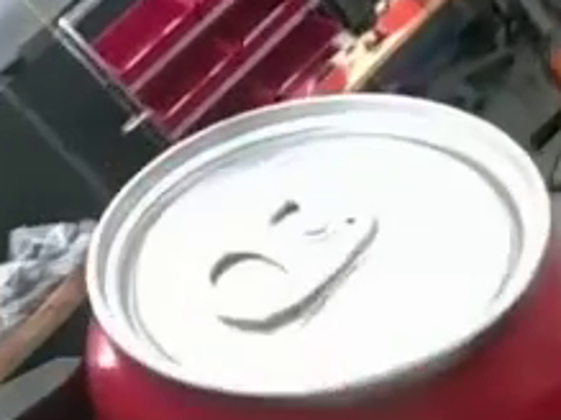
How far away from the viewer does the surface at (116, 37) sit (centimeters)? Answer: About 437.3cm.
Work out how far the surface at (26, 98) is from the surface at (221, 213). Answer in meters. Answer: About 4.500m.
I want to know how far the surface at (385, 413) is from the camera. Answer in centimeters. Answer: About 8.1cm.
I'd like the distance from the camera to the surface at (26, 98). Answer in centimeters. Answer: About 437.2cm.
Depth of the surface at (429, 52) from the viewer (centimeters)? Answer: About 404.1cm.
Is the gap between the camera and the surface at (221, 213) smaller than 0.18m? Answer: Yes.
